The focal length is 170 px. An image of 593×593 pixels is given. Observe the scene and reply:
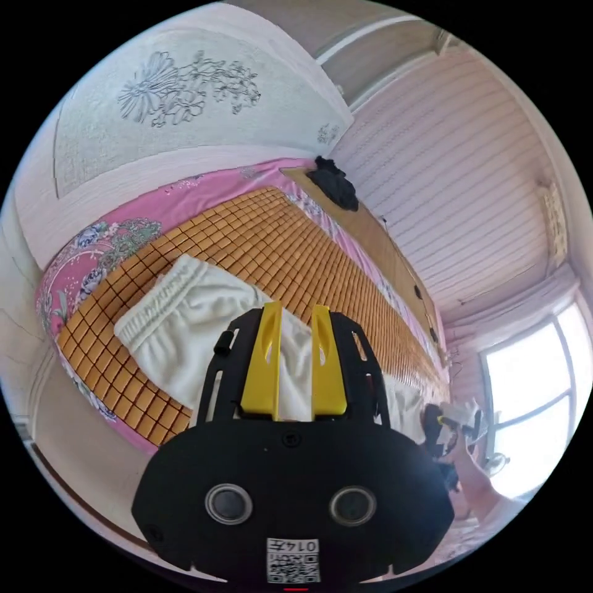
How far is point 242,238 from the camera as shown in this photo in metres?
0.401

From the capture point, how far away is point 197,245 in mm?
318

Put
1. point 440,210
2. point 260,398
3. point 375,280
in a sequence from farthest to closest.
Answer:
point 440,210 → point 375,280 → point 260,398

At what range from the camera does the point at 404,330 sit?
0.797 metres

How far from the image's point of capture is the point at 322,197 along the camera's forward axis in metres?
0.838

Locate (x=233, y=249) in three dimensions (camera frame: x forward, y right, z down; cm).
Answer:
(37.2, -15.4, -12.1)

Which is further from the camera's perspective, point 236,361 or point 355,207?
point 355,207

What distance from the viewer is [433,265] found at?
145.8cm

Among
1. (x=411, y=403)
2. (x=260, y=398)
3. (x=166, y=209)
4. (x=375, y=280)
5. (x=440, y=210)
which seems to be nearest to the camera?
(x=260, y=398)

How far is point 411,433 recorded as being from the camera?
49.2 cm

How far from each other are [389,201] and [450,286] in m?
1.150

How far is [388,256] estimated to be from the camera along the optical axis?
112.4 cm

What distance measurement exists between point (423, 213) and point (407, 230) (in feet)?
0.746

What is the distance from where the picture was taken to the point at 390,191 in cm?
120.2

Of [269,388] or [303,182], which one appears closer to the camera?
[269,388]

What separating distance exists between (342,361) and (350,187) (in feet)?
4.550

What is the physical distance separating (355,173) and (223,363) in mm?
1700

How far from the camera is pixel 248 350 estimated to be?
81 mm

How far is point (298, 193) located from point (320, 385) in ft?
2.670

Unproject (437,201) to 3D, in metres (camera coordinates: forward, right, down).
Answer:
(1.058, 1.179, -0.876)

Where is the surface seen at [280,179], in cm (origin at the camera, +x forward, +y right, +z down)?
(65.3, -9.1, -54.6)

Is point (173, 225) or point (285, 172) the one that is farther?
point (285, 172)

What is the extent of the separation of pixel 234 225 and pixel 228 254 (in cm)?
10.0
